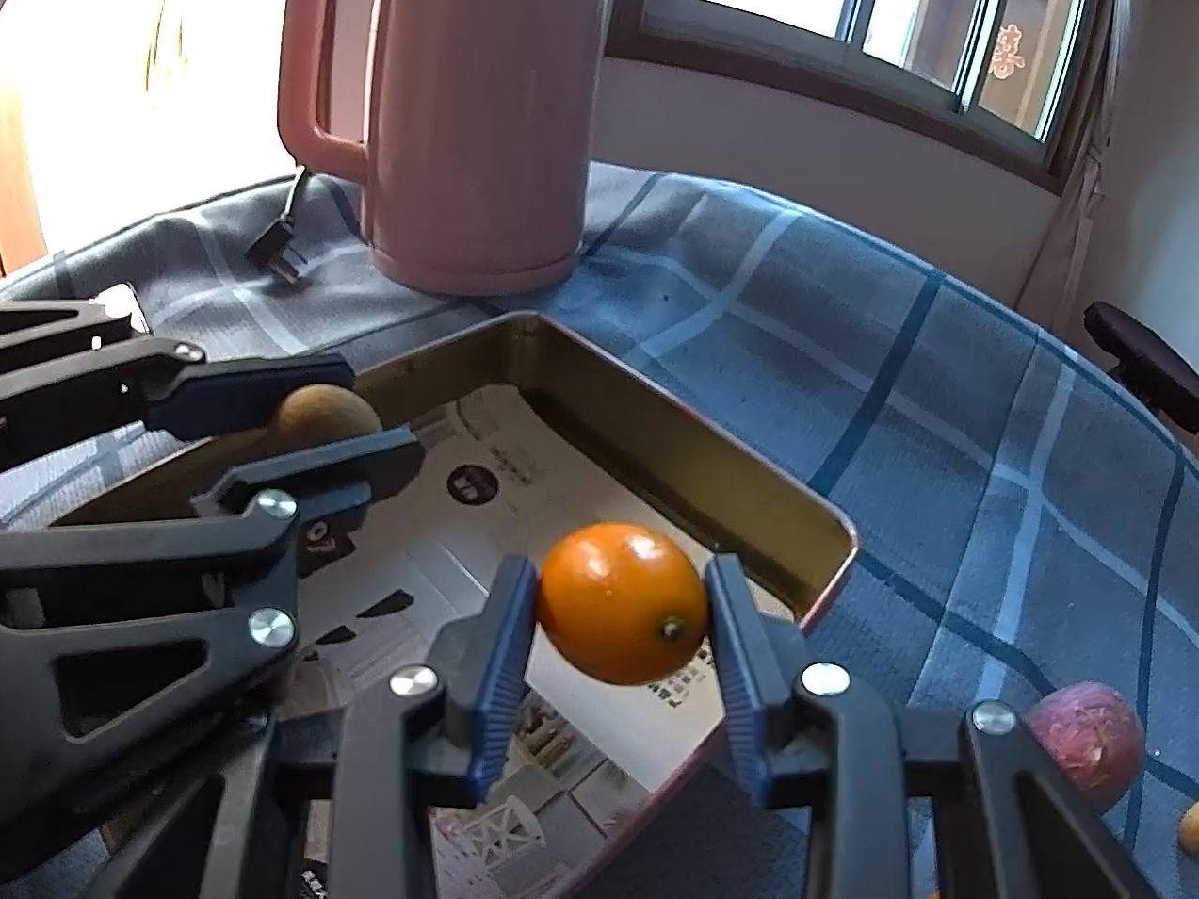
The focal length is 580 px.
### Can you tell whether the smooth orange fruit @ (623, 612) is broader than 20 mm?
yes

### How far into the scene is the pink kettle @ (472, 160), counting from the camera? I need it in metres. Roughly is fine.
0.27 m

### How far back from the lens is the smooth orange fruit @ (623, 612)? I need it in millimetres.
100 mm

